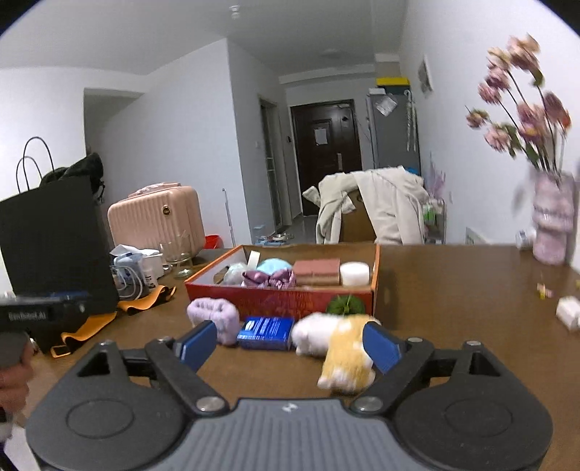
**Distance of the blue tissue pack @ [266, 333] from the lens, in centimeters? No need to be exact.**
About 37 cm

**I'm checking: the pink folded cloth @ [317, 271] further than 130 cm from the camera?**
No

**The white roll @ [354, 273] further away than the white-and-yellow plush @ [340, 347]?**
Yes

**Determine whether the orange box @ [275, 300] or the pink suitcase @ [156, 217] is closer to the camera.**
The orange box

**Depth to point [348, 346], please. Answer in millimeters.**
About 284 mm

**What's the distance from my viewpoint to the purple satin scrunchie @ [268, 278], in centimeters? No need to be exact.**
About 52 cm

